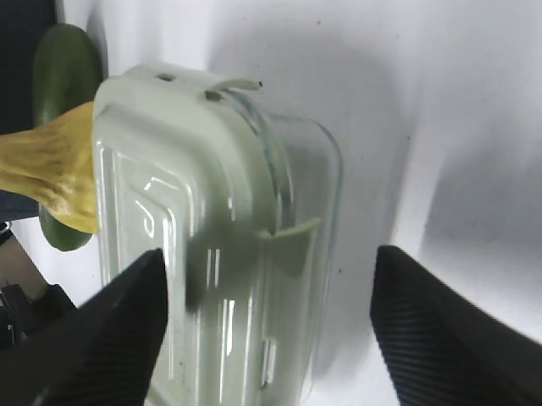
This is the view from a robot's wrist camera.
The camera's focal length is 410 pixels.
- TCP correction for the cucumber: 0.125 m left, 0.027 m up
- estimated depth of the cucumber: 0.269 m
